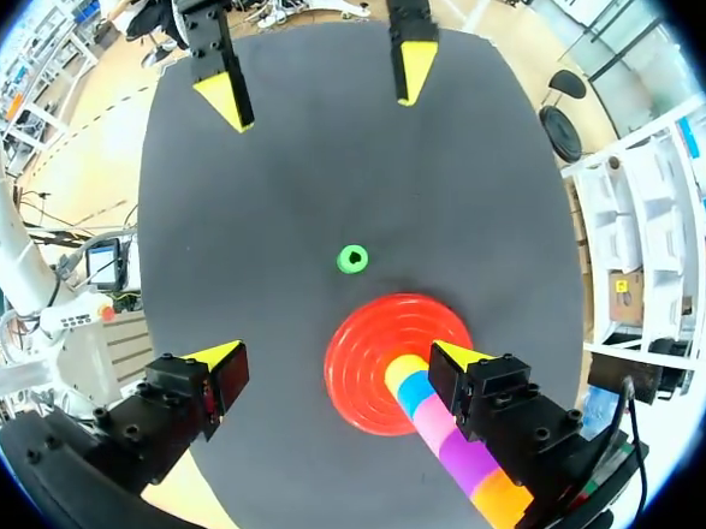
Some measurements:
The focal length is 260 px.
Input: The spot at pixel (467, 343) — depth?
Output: Roughly 258 mm
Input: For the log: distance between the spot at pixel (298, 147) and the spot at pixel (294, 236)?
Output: Roughly 111 mm
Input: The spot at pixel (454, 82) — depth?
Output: Roughly 306 mm
